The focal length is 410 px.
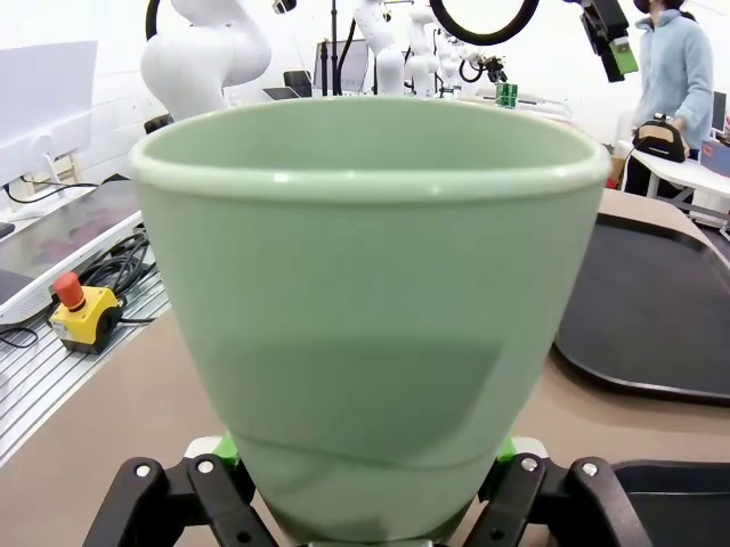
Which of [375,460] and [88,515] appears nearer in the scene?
[375,460]

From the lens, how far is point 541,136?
9.0cm

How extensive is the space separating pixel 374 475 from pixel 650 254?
484 millimetres

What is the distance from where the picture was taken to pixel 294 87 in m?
3.50

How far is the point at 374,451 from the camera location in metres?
0.07

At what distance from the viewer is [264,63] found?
0.63m

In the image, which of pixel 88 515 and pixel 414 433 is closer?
pixel 414 433

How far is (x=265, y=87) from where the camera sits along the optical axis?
3664 millimetres

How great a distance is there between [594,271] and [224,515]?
0.40 m

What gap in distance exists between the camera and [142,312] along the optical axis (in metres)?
0.56

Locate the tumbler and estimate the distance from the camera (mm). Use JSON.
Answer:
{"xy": [372, 309], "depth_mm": 53}

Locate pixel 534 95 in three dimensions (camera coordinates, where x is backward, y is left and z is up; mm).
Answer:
(-3896, -1823, 2033)

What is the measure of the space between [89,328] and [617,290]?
0.61m

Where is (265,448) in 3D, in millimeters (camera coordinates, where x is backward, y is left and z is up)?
(-78, 20, -34)

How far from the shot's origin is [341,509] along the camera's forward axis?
0.281ft

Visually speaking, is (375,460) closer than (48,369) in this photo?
Yes

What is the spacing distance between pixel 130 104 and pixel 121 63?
12.74 inches

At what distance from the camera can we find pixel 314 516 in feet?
0.30
